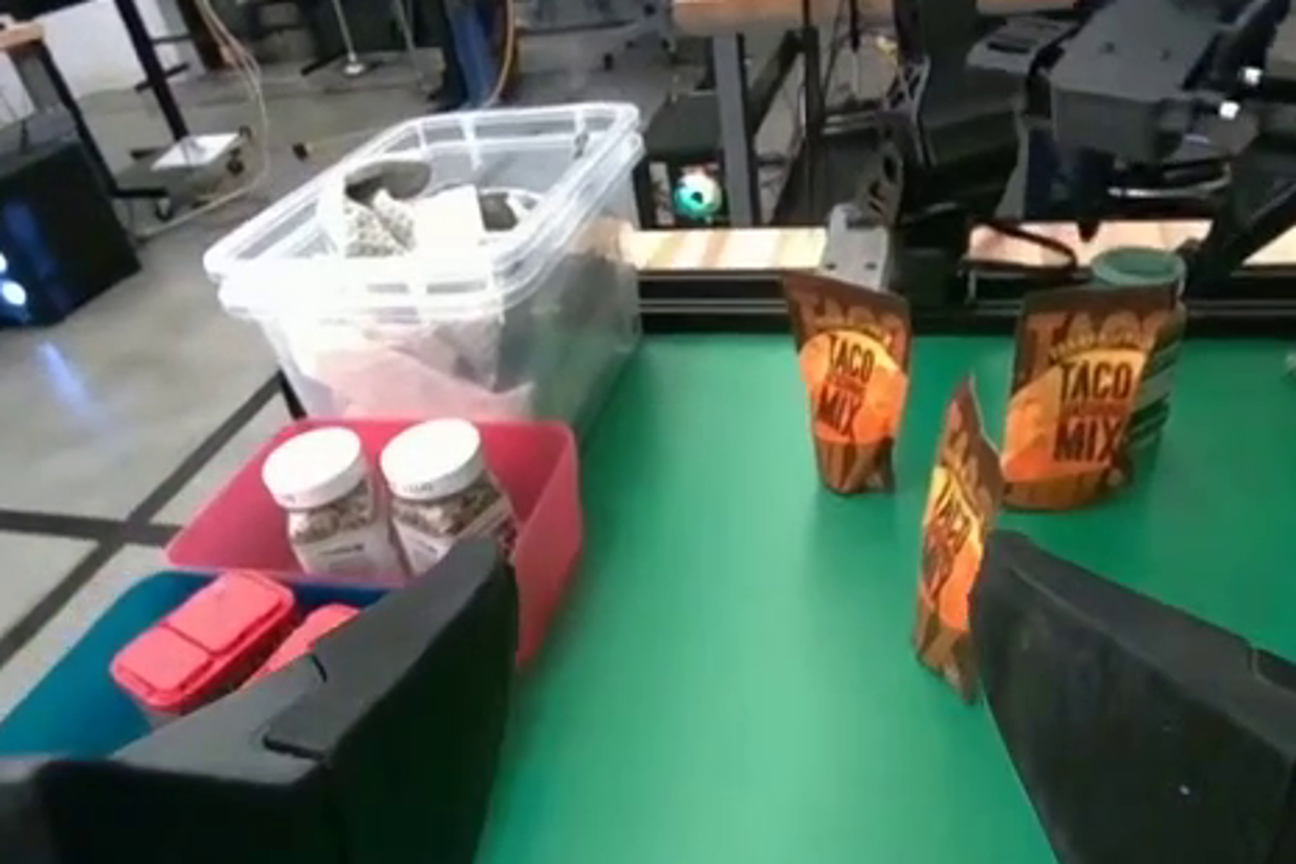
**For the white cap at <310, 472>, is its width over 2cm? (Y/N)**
Y

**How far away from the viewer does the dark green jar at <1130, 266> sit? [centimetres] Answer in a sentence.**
The dark green jar at <1130, 266> has a depth from the camera of 45.2cm.

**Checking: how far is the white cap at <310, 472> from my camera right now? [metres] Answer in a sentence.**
Seen from the camera, the white cap at <310, 472> lies at a depth of 0.408m.

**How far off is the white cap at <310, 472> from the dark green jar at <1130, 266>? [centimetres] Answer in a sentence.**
The actual distance between the dark green jar at <1130, 266> and the white cap at <310, 472> is close to 41.0cm.

